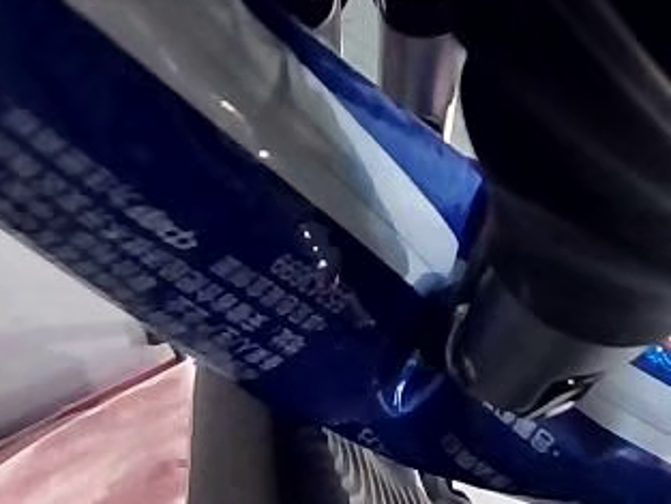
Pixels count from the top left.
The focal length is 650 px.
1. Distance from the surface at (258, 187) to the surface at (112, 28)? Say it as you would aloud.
One inch.
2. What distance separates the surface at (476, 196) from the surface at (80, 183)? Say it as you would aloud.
Two inches.
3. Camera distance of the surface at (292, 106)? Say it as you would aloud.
Three inches.
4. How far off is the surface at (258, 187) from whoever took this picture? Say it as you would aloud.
Three inches.
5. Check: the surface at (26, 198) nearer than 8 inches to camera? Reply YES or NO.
YES.
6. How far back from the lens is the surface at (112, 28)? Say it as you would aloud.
Three inches.
